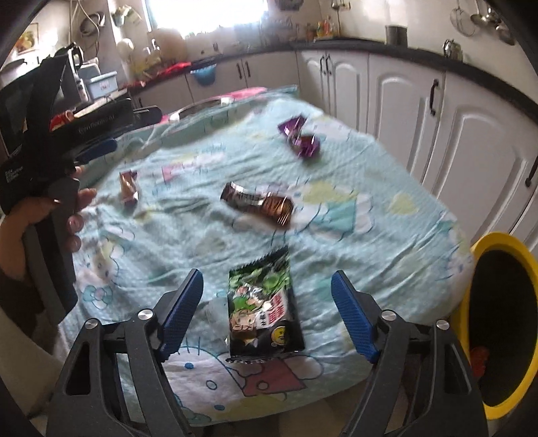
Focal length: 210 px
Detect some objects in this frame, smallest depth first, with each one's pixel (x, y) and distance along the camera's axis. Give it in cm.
1. black green snack packet: [264, 323], 11.2 cm
2. brown candy wrapper: [279, 209], 18.6 cm
3. purple candy wrapper: [304, 146], 25.1 cm
4. brown candy wrapper: [129, 193], 25.4 cm

